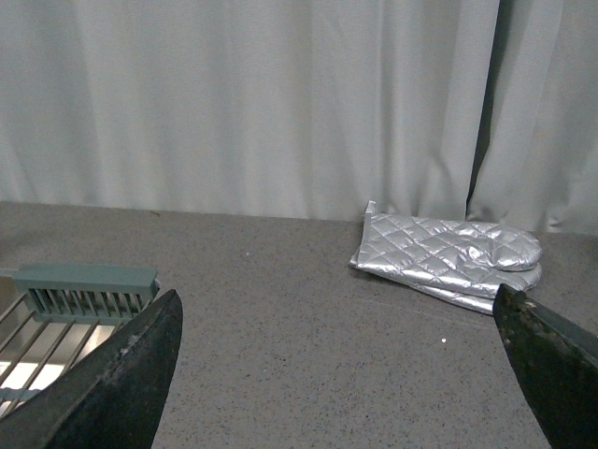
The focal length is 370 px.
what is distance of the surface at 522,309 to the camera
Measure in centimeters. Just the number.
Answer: 9
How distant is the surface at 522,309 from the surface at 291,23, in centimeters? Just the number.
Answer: 52
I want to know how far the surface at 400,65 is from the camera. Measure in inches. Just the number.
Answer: 20
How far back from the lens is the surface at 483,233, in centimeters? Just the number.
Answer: 56
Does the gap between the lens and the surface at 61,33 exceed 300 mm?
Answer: yes
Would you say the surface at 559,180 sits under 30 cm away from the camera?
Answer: no
